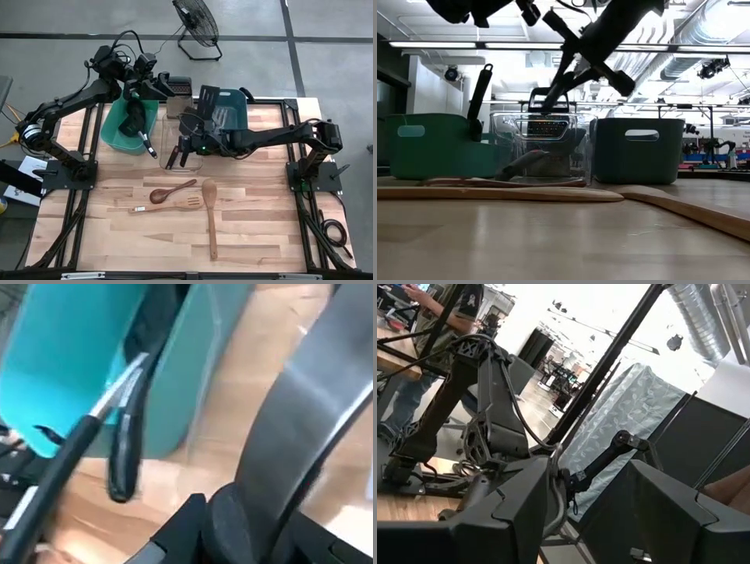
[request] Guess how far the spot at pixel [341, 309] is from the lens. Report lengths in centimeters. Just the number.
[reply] 5.6
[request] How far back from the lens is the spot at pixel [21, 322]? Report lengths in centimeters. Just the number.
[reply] 37.2
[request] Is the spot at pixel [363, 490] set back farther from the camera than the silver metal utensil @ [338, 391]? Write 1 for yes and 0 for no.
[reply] 1
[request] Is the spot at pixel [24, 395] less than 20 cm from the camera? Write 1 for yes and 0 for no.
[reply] 0
